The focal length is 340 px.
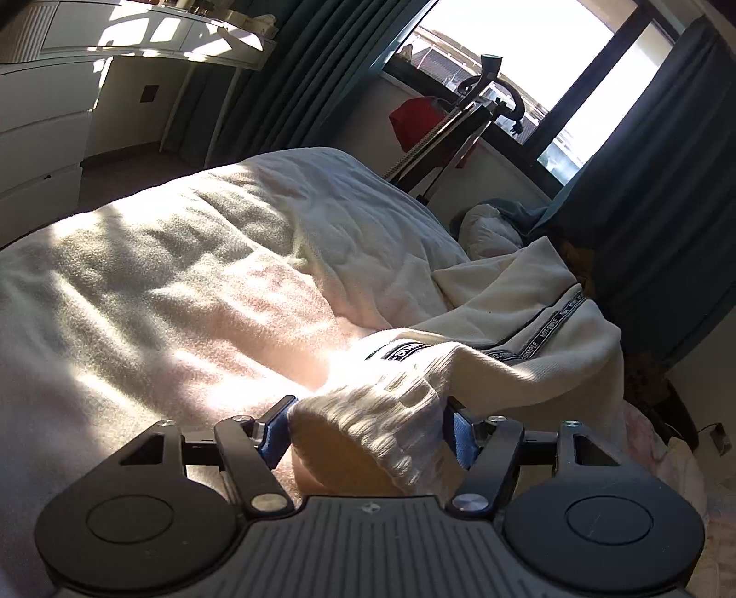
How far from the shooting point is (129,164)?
121.0 cm

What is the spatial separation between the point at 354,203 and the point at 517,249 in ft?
3.03

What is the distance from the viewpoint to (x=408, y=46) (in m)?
1.25

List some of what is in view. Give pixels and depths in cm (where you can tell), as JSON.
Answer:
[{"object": "ribbed band", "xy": [382, 423]}, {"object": "pink-white bedspread", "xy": [175, 285], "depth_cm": 18.4}]

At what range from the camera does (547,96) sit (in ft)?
4.15

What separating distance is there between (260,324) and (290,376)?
3.8 cm

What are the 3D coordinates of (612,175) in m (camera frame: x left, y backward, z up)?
(-1.065, -1.156, 0.645)

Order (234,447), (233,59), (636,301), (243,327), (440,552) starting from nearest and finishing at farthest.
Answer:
1. (440,552)
2. (234,447)
3. (243,327)
4. (233,59)
5. (636,301)

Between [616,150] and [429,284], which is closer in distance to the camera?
[429,284]

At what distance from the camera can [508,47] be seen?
3.840 feet

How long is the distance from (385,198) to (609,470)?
45.2 centimetres

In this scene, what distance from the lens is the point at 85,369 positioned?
113 mm

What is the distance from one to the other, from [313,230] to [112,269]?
0.610ft

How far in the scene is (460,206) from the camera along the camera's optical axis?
1.48 metres

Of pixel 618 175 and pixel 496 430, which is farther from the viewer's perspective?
pixel 618 175

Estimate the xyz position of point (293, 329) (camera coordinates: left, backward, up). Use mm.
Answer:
(53, -222, -6)

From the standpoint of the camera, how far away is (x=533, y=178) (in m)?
1.44

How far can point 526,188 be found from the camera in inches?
55.45
